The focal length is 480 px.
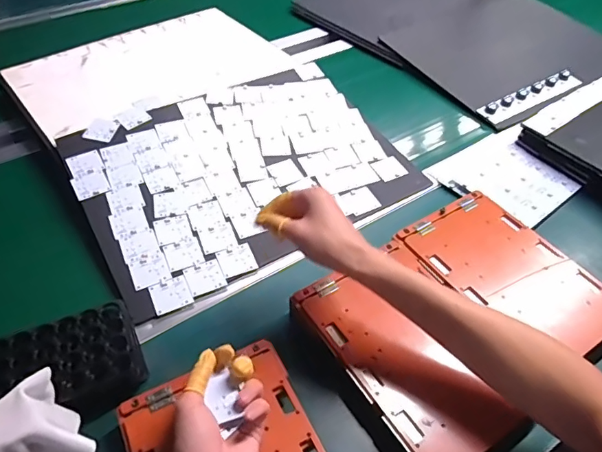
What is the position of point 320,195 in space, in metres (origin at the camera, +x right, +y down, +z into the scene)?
(0.021, -0.032, 0.501)

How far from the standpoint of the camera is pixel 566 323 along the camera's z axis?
1.807 feet

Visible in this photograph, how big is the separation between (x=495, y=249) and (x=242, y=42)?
2.117 feet

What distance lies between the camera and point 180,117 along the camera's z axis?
2.601 feet

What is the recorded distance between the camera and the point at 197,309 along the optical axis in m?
0.60

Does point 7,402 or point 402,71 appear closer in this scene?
point 7,402

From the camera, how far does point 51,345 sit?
20.41 inches

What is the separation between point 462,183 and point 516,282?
20.7 cm

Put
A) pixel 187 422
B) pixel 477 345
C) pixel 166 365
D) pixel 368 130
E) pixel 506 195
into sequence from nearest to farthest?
pixel 187 422, pixel 477 345, pixel 166 365, pixel 506 195, pixel 368 130

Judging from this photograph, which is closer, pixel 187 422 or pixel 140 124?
pixel 187 422

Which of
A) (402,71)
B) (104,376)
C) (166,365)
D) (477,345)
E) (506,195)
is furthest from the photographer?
(402,71)

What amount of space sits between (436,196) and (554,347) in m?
0.37

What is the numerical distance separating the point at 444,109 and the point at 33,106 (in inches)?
30.20

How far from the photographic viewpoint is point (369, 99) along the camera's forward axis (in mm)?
1050

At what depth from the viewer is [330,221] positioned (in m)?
0.49

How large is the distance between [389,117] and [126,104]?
0.55m

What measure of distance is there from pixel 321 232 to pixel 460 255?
22.5cm

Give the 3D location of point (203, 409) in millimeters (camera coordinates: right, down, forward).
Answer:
(-84, 157, 411)

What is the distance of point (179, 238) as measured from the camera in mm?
657

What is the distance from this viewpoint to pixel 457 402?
48.3cm

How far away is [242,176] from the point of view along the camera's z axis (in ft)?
2.41

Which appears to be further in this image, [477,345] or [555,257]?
[555,257]

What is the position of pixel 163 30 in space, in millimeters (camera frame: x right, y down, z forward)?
(-291, -412, 997)
